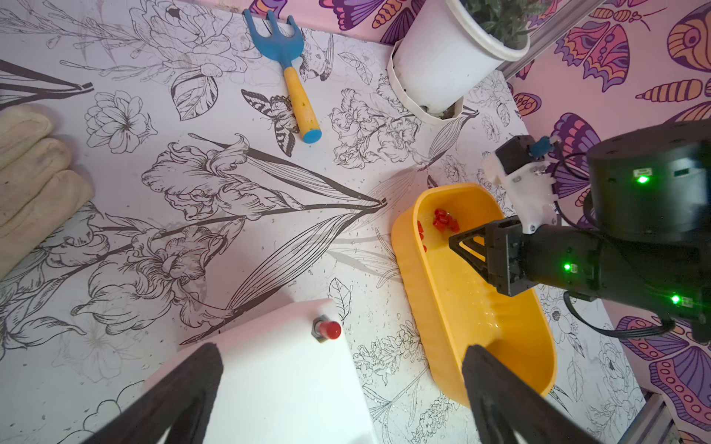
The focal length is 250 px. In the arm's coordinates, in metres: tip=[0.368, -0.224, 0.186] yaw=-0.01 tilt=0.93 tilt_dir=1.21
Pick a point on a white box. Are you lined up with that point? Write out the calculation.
White box: pixel (269, 395)
Going straight down, the gripper lands at: (298, 346)
Offset right in the picture ≈ -0.015 m
Offset up in the picture ≈ -0.023 m
Picture right, in the arm's axes = (cos(yaw), sin(yaw)) = (cos(-0.01), sin(-0.01)) = (1.000, -0.010)
Picture up, in the arm's axes = (-sin(yaw), cos(yaw)) = (0.010, 1.000)
Move = offset right × picture right + offset up × picture up = -0.015 × (1.000, -0.010) + (-0.023) × (0.010, 1.000) = (-0.015, -0.023) m
Target = tip + move = (0.368, -0.224) + (-0.015, -0.023) = (0.353, -0.247) m
Length of the move = √((-0.015)² + (-0.023)²) = 0.027 m
Lined up (within 0.02 m)? 0.027 ≥ 0.02, so no
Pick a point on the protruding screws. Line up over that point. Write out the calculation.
Protruding screws: pixel (318, 330)
Going straight down, the gripper lands at: (298, 346)
Offset right in the picture ≈ 0.012 m
Offset up in the picture ≈ 0.008 m
Picture right, in the arm's axes = (cos(yaw), sin(yaw)) = (cos(-0.01), sin(-0.01)) = (1.000, -0.010)
Picture up, in the arm's axes = (-sin(yaw), cos(yaw)) = (0.010, 1.000)
Move = offset right × picture right + offset up × picture up = 0.012 × (1.000, -0.010) + 0.008 × (0.010, 1.000) = (0.012, 0.008) m
Target = tip + move = (0.368, -0.224) + (0.012, 0.008) = (0.380, -0.216) m
Length of the move = √(0.012² + 0.008²) = 0.014 m
Lined up already (within 0.02 m)? 0.014 < 0.02, so yes
